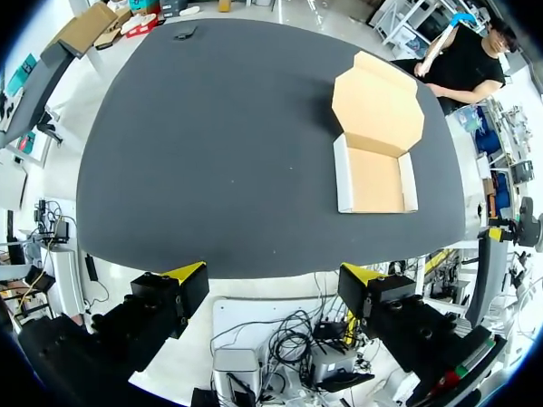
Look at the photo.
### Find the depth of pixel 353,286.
8.6 cm.

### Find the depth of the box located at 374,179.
36.2 cm.

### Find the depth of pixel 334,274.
106.7 cm.

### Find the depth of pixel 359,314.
7.5 cm.

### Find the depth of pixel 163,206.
28.3 cm.

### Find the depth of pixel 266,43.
37.5 cm.

